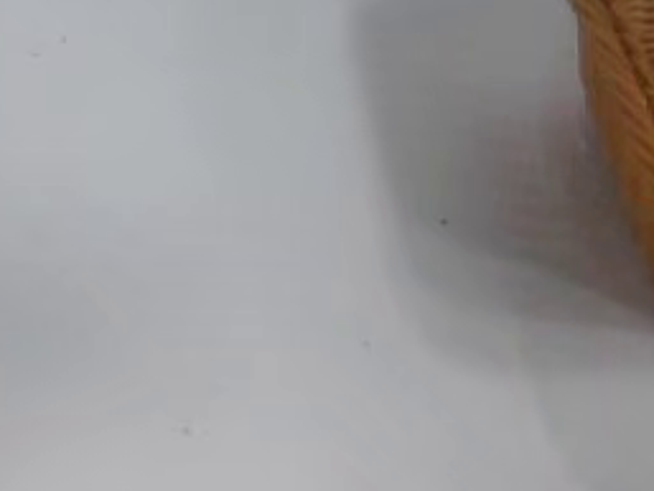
Find the distance between the spot at 125,258 and the camera.
45.8 cm.

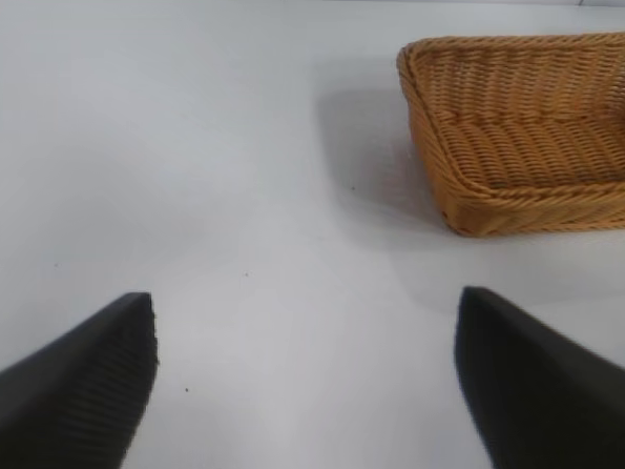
Find the distance between the spot at 178,391 and the camera.
36.6 cm.

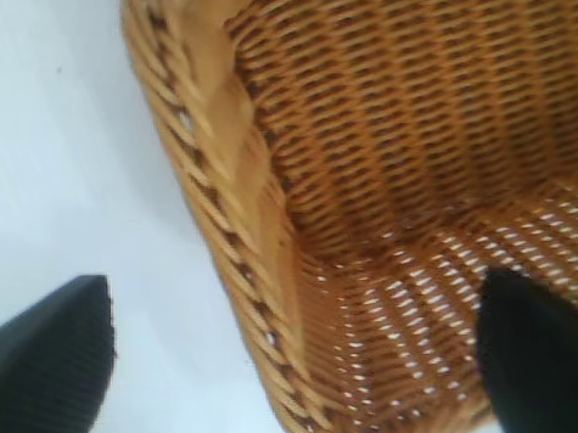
Find the distance between the spot at 483,164 and the camera.
27.3 cm.

